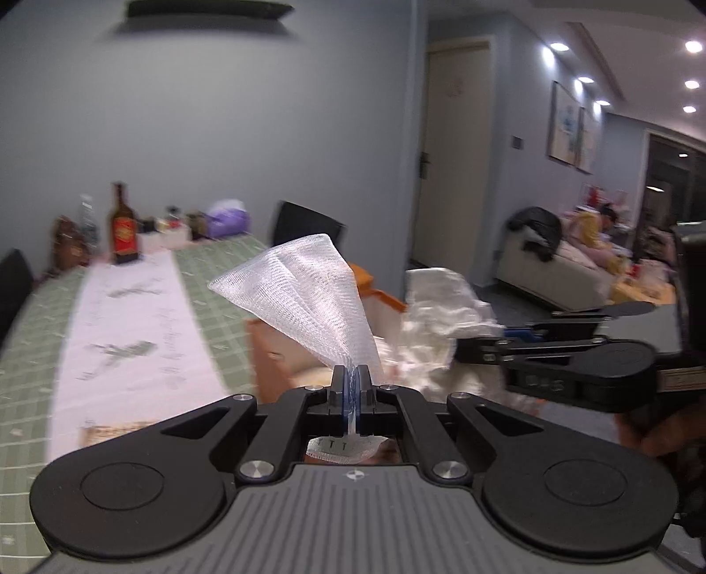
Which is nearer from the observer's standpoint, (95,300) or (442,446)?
(442,446)

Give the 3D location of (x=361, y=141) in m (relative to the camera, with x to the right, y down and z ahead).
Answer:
(0.028, -0.687, 1.359)

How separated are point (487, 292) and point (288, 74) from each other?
2234mm

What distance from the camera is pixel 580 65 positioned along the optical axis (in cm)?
210.7

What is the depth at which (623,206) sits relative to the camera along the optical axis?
2983mm

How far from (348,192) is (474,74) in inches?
70.87

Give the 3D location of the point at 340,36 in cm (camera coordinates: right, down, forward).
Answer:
(-6.3, -109.2, 107.8)

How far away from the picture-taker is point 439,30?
219.3cm

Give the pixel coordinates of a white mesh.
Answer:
(308, 291)

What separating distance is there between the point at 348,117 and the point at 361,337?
4.477 feet

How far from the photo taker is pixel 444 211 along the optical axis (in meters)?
2.739

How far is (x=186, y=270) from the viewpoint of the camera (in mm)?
809

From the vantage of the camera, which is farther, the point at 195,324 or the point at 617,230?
the point at 617,230

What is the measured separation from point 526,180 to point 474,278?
3.190 feet

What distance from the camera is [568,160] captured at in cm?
272.2

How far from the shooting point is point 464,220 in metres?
2.566

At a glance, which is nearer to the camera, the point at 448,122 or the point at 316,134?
the point at 316,134

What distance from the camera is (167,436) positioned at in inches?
2.56
